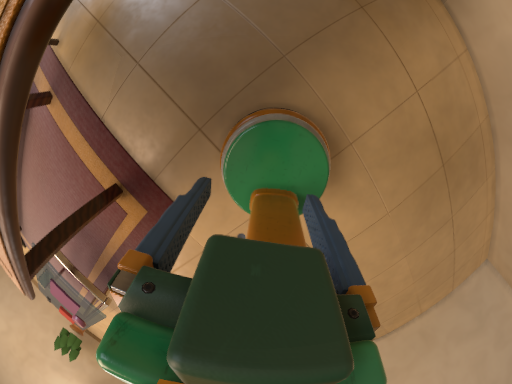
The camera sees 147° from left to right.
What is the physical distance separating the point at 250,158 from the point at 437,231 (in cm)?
132.6

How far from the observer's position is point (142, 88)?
70.3 centimetres

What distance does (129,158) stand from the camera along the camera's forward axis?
2.727 feet

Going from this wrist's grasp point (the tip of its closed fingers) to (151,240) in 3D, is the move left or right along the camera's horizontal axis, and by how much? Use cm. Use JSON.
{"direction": "left", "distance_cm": 5.1}

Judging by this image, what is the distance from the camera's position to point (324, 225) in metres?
0.12

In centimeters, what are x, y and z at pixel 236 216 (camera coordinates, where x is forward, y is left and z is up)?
(94.3, 9.3, -11.7)

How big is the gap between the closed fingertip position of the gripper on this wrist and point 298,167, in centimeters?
47.6

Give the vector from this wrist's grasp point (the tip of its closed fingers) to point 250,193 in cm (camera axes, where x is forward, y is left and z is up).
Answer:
(49.8, 2.0, -0.3)

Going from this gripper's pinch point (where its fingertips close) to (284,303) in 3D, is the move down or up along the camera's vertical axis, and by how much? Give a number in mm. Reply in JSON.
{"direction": "down", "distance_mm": 19}

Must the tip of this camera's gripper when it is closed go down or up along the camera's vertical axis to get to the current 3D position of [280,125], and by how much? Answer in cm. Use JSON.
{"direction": "up", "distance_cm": 20.0}

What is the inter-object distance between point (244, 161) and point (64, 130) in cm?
115.5

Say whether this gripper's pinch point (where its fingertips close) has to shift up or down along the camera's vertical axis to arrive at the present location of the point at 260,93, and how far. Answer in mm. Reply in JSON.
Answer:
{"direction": "up", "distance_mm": 382}

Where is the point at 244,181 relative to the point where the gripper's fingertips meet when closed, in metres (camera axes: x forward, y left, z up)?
(0.481, 0.039, 0.037)

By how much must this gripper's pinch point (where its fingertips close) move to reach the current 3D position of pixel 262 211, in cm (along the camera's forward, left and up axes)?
(36.3, -1.5, -5.0)

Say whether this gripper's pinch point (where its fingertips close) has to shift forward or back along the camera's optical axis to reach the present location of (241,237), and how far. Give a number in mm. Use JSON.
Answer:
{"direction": "back", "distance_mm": 115}

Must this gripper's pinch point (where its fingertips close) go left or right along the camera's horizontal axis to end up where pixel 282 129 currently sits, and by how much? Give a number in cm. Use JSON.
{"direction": "right", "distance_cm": 7.7}

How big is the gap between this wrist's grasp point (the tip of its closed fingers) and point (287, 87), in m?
0.67

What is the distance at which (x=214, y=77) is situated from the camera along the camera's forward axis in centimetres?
68.6

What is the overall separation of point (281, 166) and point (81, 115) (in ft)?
3.57

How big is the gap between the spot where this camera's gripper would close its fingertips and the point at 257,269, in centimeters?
12.9
